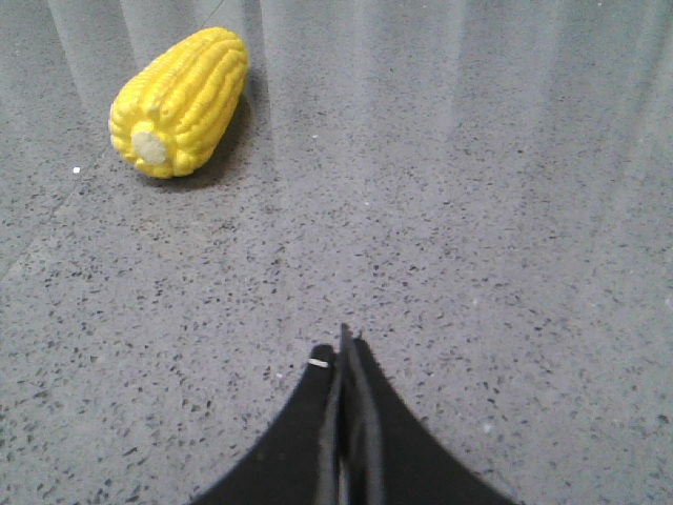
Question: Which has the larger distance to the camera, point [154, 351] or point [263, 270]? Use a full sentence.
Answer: Measured from the camera, the farther of point [154, 351] and point [263, 270] is point [263, 270].

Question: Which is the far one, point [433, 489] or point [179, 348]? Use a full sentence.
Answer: From the camera's viewpoint, the farther of point [433, 489] and point [179, 348] is point [179, 348].

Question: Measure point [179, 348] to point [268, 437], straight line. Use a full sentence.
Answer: A string stretched from point [179, 348] to point [268, 437] would measure 111mm.

